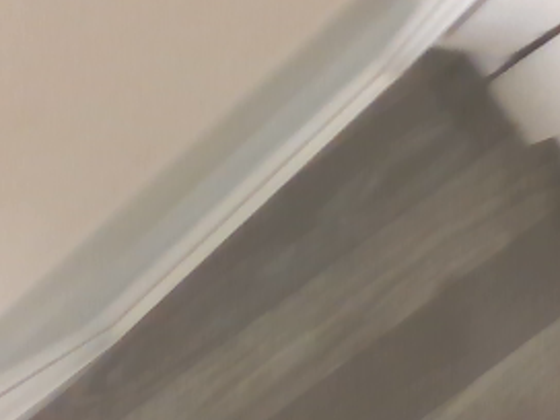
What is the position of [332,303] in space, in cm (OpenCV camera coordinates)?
(3.8, 6.9, 90.8)

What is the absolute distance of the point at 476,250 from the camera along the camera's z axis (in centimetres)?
91.1

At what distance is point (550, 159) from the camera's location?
2.991 feet

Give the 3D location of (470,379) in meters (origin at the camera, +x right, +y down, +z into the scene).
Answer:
(0.139, 0.124, 0.911)

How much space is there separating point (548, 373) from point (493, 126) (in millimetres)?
185

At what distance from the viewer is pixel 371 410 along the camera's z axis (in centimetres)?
90.9

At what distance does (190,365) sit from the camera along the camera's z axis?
0.906 meters

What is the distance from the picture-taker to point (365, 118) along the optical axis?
90.9 centimetres

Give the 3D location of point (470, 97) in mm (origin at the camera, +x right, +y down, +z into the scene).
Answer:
(138, -81, 911)

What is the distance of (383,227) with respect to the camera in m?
0.909

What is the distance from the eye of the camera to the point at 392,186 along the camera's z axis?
90.9 cm

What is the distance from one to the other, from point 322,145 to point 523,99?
0.149 meters

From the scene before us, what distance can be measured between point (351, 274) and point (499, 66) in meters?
0.181

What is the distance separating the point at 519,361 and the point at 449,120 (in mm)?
183

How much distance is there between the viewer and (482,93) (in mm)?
911

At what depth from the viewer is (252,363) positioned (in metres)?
0.907

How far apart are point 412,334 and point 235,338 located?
0.425 ft

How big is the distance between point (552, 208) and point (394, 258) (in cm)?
12.0
